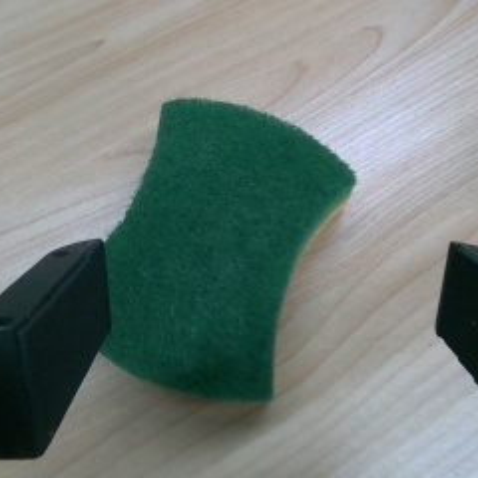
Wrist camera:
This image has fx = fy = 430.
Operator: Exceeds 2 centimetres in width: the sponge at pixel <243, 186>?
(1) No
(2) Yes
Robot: 2
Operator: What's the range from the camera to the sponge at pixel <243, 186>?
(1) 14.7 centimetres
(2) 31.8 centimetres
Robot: 1
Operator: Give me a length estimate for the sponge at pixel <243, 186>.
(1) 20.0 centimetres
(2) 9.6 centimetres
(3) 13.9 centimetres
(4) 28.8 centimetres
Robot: 2
